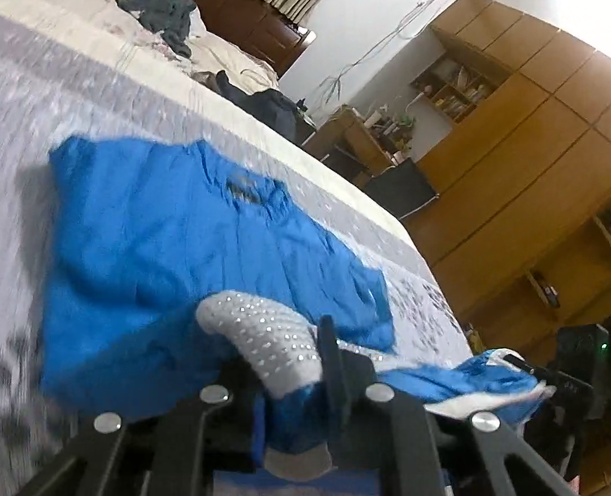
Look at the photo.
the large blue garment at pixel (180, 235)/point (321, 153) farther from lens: Point (321, 153).
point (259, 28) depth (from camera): 2438 mm.
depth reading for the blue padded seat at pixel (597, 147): No blue padded seat visible.
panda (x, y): Not visible.
